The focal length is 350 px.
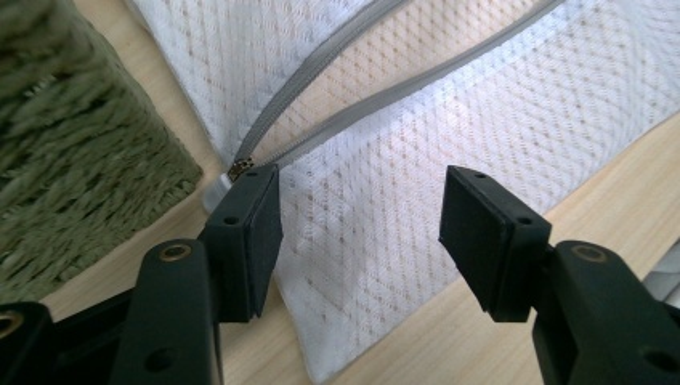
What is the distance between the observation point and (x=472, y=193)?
91 mm

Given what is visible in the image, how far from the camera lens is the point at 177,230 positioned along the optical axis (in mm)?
134

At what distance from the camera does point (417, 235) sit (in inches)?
5.61

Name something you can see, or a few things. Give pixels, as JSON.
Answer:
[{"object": "mesh", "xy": [361, 233]}]

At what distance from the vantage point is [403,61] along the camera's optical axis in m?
0.157

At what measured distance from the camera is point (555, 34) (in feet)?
0.561

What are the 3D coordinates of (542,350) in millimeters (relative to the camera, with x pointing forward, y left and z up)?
(72, -42, -33)

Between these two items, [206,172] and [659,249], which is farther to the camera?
[659,249]

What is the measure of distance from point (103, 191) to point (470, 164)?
0.136 meters

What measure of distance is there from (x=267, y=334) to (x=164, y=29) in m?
0.129

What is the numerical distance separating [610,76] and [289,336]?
194mm

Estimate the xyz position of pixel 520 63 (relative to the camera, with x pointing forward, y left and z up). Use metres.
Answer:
(0.165, -0.086, 0.062)

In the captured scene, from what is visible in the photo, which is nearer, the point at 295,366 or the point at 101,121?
the point at 101,121

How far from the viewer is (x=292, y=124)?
0.147 metres

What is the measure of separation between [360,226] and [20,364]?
0.348 feet

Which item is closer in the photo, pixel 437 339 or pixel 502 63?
pixel 437 339

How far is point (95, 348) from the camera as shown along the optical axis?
0.063 m

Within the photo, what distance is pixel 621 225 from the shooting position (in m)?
0.160
